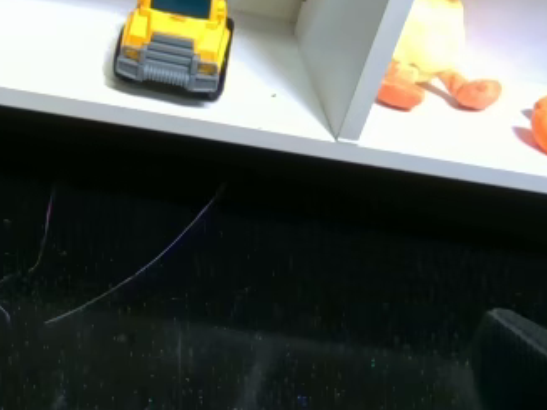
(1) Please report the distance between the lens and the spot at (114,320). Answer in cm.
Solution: ~28.0 cm.
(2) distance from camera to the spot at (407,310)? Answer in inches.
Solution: ~13.9 in.
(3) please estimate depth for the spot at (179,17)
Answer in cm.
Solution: ~27.8 cm.
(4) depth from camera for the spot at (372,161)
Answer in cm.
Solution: ~31.6 cm.
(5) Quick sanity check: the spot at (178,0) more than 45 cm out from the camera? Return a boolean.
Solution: False
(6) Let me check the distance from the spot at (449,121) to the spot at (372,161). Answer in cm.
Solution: ~8.3 cm.
